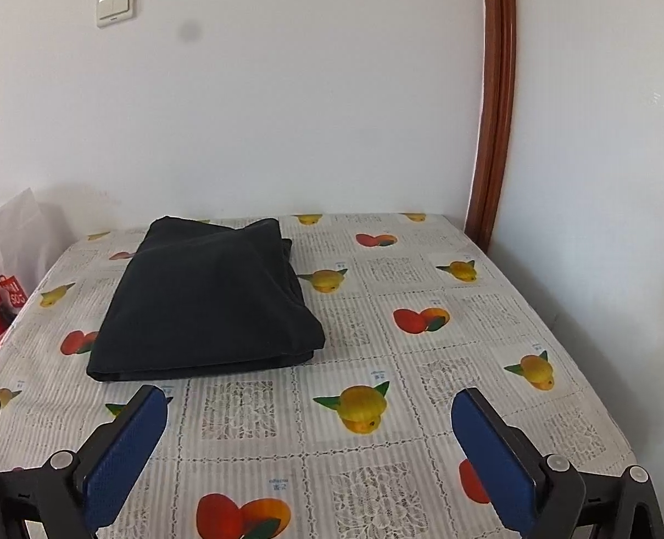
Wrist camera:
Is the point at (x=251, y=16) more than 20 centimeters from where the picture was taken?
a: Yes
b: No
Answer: a
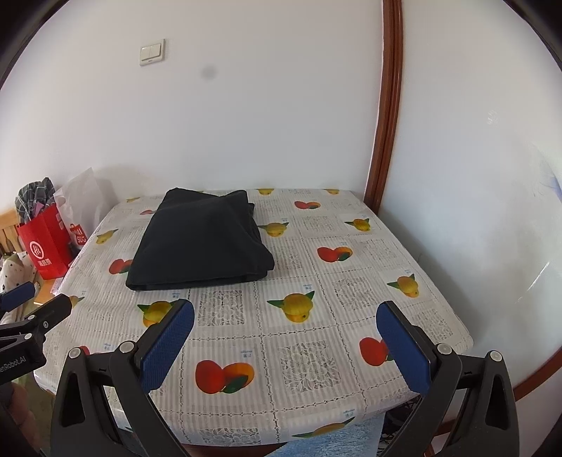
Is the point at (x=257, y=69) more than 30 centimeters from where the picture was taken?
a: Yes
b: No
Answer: a
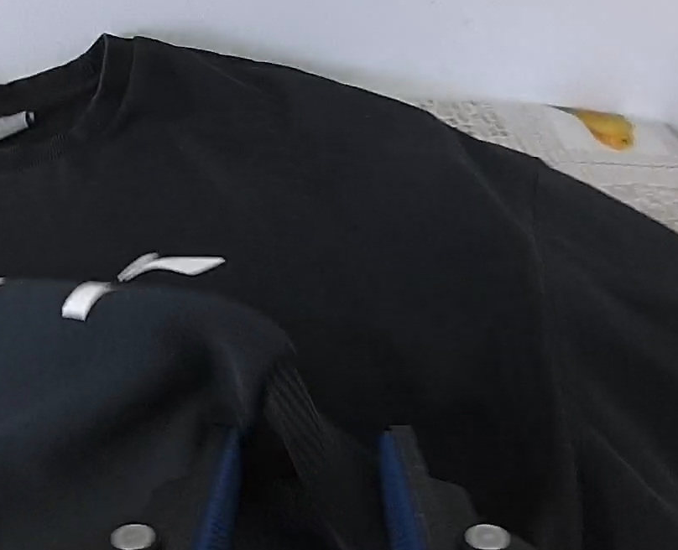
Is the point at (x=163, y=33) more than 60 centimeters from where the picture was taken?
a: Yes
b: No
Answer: b
